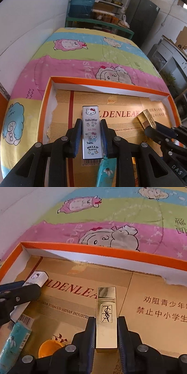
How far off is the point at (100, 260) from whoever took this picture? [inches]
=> Depth: 6.9 inches.
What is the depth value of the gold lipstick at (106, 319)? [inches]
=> The depth is 4.4 inches.
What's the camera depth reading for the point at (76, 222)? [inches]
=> Approximately 10.8 inches.
